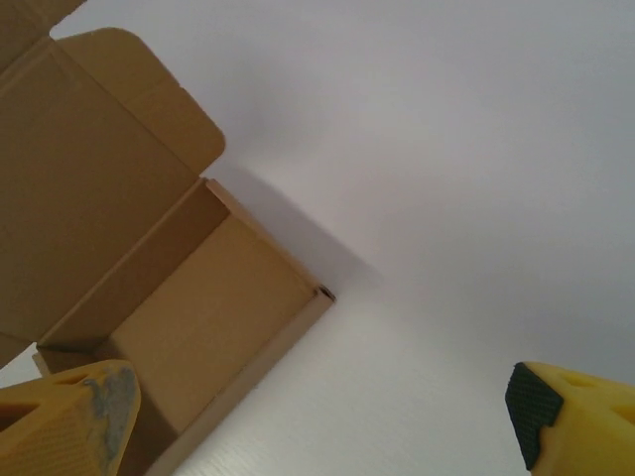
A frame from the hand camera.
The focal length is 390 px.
The distance between the lens and the point at column 242, row 74 is 32.5 cm.
The point at column 550, row 410 sits 7.8 cm from the camera.
Between the point at column 116, row 39 and the point at column 523, row 45, the one more in the foreground is the point at column 116, row 39.
From the viewpoint of this photo, the point at column 213, row 329 is 25.7 cm away.
